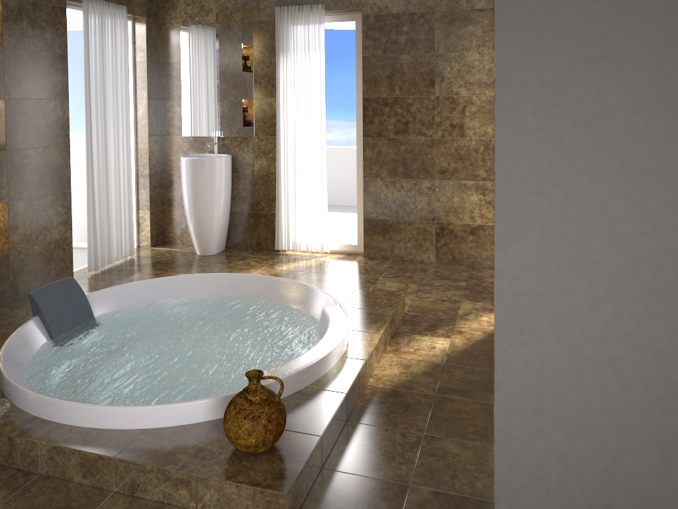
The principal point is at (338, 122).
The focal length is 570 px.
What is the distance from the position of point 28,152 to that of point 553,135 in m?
4.10

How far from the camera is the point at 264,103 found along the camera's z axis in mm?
5315

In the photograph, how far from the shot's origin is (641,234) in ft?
3.10

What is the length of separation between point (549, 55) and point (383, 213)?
414 cm

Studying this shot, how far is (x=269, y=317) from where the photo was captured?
3.48 meters

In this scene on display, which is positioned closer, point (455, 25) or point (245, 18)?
point (455, 25)

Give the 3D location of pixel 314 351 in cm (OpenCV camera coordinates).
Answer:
(-11, 108, 271)

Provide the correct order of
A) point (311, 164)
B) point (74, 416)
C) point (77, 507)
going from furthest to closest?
1. point (311, 164)
2. point (74, 416)
3. point (77, 507)

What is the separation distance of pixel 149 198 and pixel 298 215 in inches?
58.5

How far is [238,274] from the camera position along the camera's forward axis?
3.94 m

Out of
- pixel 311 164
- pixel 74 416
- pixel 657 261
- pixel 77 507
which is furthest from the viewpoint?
pixel 311 164

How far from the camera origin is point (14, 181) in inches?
158

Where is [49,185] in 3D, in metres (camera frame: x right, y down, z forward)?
(-2.19, 0.47, 4.32)

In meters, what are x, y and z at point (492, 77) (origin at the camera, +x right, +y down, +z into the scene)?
(1.26, -0.37, 4.69)

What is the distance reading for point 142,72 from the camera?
5.47 m

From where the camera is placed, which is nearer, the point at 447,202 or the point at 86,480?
the point at 86,480

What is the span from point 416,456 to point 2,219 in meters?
3.23

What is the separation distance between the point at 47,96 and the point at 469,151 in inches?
132

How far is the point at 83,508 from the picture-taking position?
1.96 m

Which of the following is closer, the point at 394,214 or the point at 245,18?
the point at 394,214

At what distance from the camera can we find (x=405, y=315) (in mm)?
3702

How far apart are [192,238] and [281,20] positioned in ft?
7.04

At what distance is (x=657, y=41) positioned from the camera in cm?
93
